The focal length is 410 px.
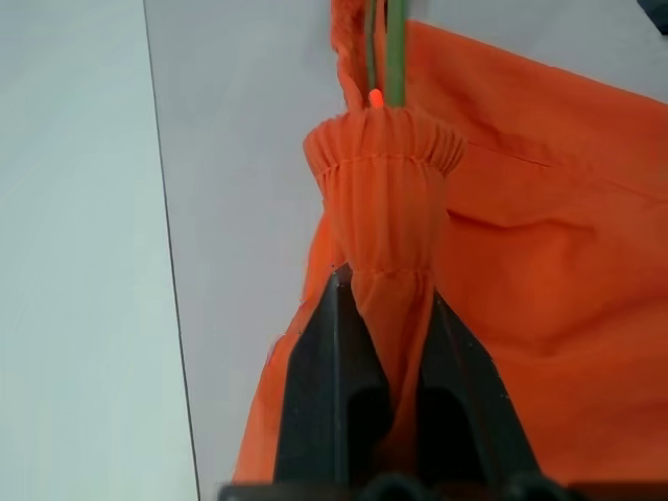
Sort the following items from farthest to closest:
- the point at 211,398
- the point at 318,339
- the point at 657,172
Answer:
the point at 211,398 → the point at 657,172 → the point at 318,339

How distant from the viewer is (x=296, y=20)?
1.217ft

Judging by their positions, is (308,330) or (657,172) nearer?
(308,330)

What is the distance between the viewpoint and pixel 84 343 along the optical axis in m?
0.37

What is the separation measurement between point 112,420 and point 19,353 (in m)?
0.14

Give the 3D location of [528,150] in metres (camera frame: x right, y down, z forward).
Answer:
(0.111, -0.058, 0.233)

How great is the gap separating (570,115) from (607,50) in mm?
76

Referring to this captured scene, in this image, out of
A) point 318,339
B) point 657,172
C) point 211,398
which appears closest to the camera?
point 318,339

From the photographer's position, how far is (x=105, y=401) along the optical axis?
0.34 metres

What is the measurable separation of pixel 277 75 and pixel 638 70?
0.877ft

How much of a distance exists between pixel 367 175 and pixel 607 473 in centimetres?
19.7

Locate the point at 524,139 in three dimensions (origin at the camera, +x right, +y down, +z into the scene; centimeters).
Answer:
(10.9, -6.5, 23.4)

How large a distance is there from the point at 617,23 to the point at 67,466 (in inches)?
20.98

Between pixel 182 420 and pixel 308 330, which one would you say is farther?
pixel 182 420

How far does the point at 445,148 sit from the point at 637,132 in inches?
8.30

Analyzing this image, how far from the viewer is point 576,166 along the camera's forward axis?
222 mm

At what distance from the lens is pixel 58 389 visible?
0.37 metres

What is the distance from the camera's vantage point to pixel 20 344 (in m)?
0.40

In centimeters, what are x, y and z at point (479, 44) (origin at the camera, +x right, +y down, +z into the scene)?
(9.2, -13.1, 25.6)

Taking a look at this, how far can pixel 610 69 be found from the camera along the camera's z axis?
261 mm

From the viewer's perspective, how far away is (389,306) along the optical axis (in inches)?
2.57

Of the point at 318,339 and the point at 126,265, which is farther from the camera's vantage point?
the point at 126,265

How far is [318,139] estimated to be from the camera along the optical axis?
0.241ft
